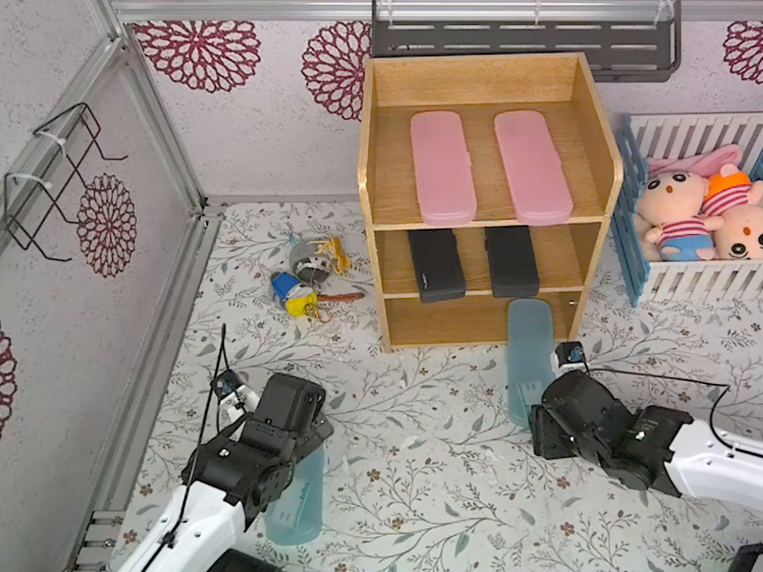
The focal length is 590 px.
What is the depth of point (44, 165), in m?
0.774
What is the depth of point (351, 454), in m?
0.899
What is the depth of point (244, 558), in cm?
69.0
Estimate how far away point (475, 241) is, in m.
0.937
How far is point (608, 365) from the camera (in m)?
0.998
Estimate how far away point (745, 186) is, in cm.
104.4
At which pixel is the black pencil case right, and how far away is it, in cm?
(514, 243), 92.5 cm
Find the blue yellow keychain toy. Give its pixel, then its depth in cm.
(300, 300), 102.8 cm
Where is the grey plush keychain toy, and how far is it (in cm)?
(310, 268), 105.5 cm
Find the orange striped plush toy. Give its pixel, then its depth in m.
(745, 225), 1.010 m
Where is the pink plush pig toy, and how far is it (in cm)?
(671, 195), 103.5 cm
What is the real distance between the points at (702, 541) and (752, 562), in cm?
16.0
